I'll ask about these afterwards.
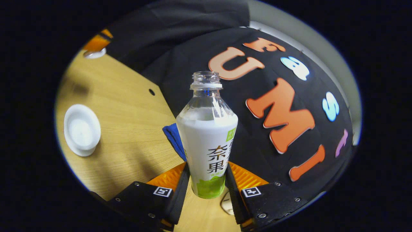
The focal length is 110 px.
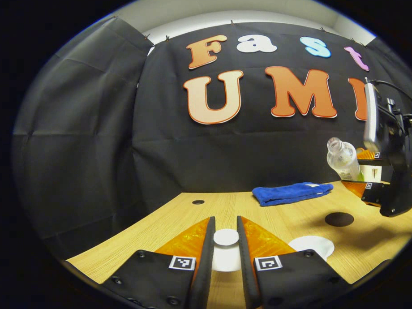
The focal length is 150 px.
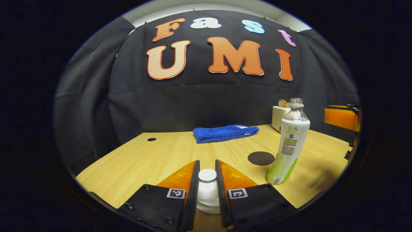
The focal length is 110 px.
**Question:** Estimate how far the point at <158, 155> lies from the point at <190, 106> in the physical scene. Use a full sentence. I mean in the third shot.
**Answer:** The distance from the point at <190, 106> to the point at <158, 155> is 39.4cm.

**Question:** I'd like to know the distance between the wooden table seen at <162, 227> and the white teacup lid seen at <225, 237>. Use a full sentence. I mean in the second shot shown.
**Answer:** The distance from the wooden table seen at <162, 227> to the white teacup lid seen at <225, 237> is 38.6cm.

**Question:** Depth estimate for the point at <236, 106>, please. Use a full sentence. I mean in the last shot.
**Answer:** The depth of the point at <236, 106> is 65.5cm.

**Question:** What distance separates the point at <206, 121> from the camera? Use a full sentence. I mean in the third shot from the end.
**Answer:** Looking through the camera, the point at <206, 121> is about 7.7cm away.

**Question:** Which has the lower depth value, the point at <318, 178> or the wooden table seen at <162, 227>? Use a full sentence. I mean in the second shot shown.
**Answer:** Comparing the point at <318, 178> and the wooden table seen at <162, 227>, the smaller distance from the camera belongs to the wooden table seen at <162, 227>.

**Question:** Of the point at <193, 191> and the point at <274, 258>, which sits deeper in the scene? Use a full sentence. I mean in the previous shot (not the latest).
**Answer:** Of the point at <193, 191> and the point at <274, 258>, the one farther from the camera is the point at <193, 191>.

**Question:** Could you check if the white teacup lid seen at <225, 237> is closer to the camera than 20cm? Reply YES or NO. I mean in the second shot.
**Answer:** YES.

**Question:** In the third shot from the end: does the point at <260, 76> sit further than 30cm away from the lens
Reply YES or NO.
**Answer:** YES.

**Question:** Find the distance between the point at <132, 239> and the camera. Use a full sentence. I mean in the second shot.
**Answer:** The point at <132, 239> is at a depth of 29.3cm.

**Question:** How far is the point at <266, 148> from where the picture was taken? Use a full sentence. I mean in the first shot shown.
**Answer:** The camera is separated from the point at <266, 148> by 41.9cm.

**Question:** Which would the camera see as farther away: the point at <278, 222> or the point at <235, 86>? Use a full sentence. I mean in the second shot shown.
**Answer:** When the point at <278, 222> and the point at <235, 86> are compared by camera distance, the farther is the point at <235, 86>.

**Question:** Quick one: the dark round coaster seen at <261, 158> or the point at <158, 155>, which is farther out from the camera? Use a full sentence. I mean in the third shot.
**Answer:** From the camera's viewpoint, the farther of the point at <158, 155> and the dark round coaster seen at <261, 158> is the point at <158, 155>.

